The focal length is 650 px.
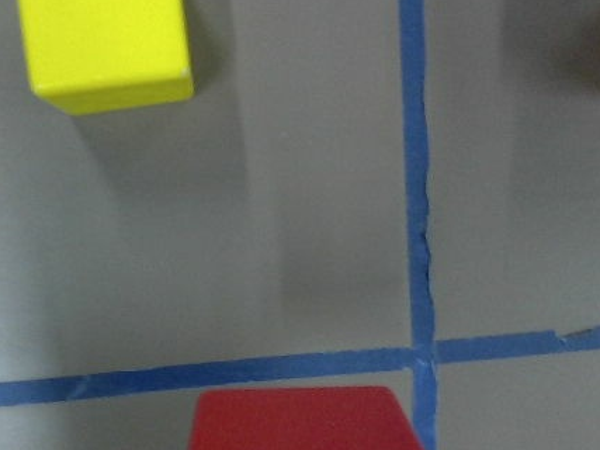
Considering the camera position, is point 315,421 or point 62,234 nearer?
point 315,421

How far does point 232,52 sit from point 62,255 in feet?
0.336

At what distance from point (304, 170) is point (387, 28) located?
6.3 centimetres

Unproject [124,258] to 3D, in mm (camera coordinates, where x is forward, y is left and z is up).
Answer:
(251, 69, -13)

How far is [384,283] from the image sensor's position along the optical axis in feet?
0.865

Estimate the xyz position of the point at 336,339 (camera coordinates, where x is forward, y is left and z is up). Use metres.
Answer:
(0.262, -0.015, -0.046)

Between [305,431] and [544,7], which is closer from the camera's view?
[305,431]

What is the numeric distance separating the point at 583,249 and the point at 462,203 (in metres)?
0.054

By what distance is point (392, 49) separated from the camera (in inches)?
10.28

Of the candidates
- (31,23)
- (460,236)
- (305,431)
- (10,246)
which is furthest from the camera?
(460,236)

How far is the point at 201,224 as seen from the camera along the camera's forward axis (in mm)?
254

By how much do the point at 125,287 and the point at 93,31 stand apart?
9.8 cm

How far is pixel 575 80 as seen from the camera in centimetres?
27.0

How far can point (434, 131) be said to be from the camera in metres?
0.264

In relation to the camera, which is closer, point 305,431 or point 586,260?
point 305,431

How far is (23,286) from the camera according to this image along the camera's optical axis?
247 millimetres

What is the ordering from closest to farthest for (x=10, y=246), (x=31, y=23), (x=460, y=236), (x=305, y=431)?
(x=305, y=431) → (x=31, y=23) → (x=10, y=246) → (x=460, y=236)

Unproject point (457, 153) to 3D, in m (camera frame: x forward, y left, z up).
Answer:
(0.266, -0.062, 0.028)

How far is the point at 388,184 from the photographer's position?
26.3 centimetres

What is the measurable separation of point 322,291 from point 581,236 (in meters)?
0.107

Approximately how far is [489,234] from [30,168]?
0.599 ft

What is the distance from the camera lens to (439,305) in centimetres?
26.7

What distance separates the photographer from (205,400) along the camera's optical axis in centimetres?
15.4
